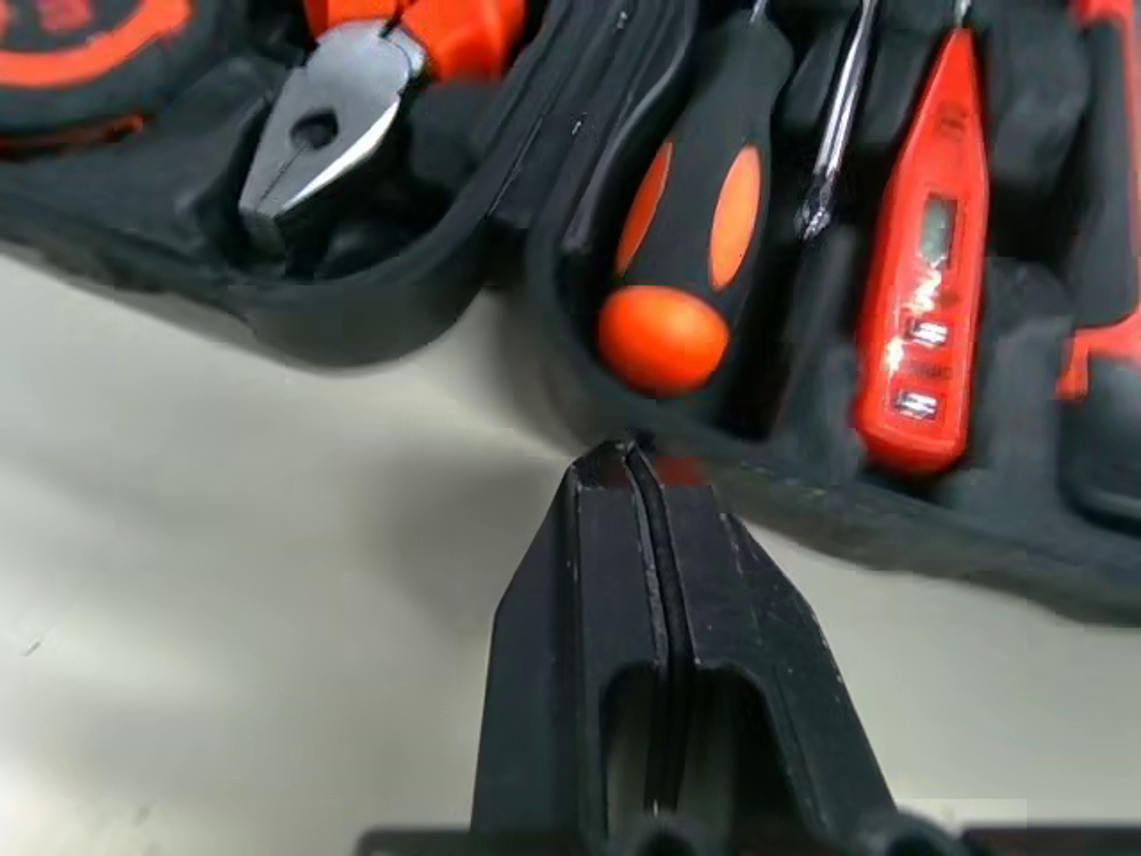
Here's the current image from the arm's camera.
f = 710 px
(1) If this photo were turned upside down, would the slim orange tester screwdriver @ <924, 286> show up to the left or right of the black-and-orange screwdriver @ <696, 223>?
Solution: left
(2) Which direction, right or left as seen by the camera, moves the black-and-orange screwdriver @ <696, 223> horizontally farther from the slim orange tester screwdriver @ <924, 286>?
Solution: left
